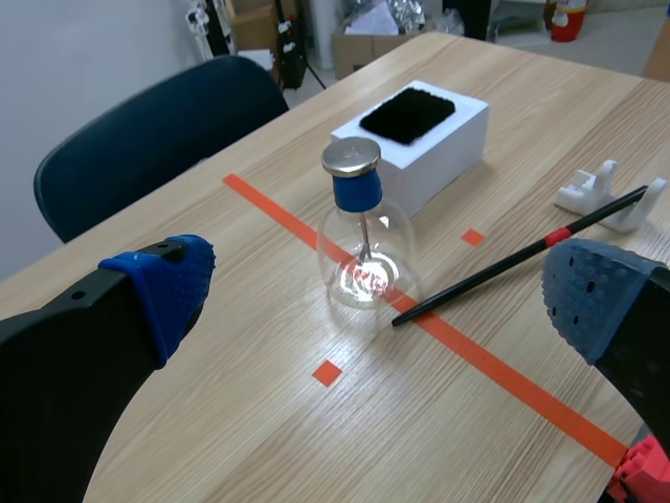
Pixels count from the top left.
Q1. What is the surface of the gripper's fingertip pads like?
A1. The blue fingertip pads are covered in small raised bumps.

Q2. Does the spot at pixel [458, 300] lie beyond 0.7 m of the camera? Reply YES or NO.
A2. NO

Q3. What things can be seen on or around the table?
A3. There is a clear glass vessel with a metal top, a black stick, a white block with a black pad, a small white holder, red tape and a dark chair.

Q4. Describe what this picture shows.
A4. Two dark gripper fingers with blue textured tips reach over a wooden table that holds a round glass vessel, a black stick on a white holder and a white block.

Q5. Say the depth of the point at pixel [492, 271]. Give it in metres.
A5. 0.399 m

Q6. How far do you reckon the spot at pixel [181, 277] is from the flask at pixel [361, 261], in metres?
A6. 0.268 m

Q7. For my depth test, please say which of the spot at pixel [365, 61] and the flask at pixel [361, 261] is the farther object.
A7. the spot at pixel [365, 61]

